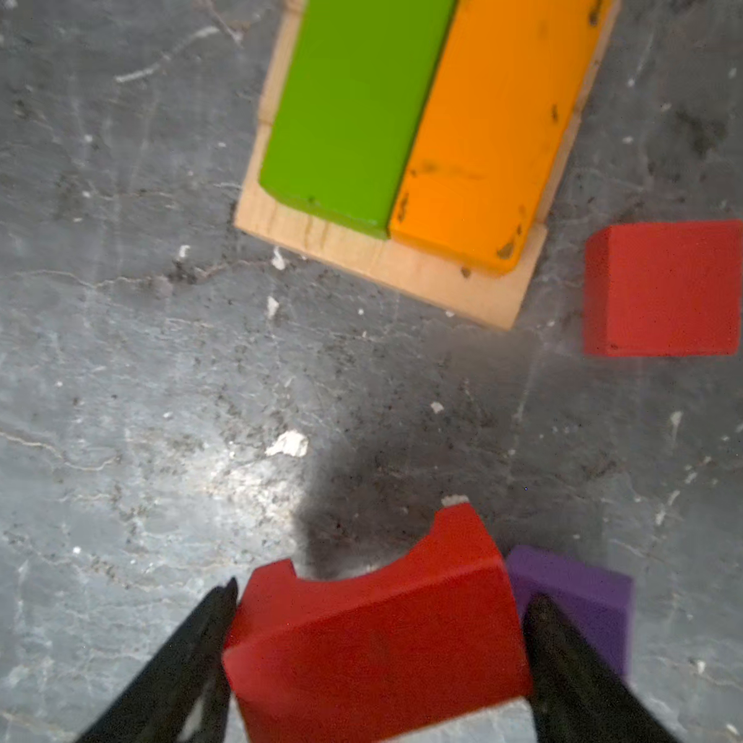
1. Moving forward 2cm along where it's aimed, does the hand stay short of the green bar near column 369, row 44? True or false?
True.
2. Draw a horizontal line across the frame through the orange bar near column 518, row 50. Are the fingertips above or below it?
Below.
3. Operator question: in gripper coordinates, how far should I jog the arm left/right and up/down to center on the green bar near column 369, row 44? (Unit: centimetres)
0.1 to the left and 10.5 up
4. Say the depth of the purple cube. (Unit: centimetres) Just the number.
10.2
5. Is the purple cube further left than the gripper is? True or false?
False.
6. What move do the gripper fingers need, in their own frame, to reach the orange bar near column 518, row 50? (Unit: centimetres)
2.9 to the right, 10.4 up and 4.0 forward
